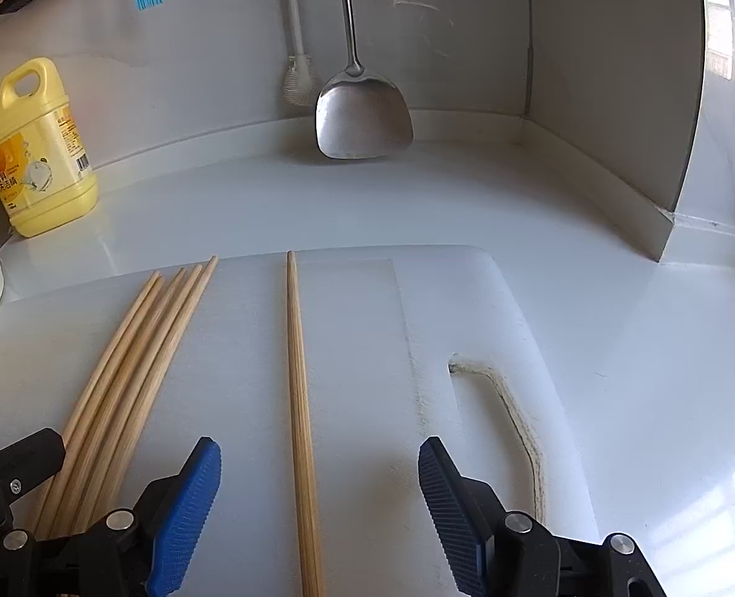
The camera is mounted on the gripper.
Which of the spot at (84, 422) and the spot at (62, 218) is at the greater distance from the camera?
The spot at (62, 218)
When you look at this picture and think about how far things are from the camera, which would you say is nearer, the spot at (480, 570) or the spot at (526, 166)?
The spot at (480, 570)
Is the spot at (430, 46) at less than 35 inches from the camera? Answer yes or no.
Yes
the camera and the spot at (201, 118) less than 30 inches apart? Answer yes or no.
Yes
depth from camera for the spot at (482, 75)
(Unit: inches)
15.5 inches
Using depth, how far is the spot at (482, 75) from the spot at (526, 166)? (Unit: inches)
5.3 inches
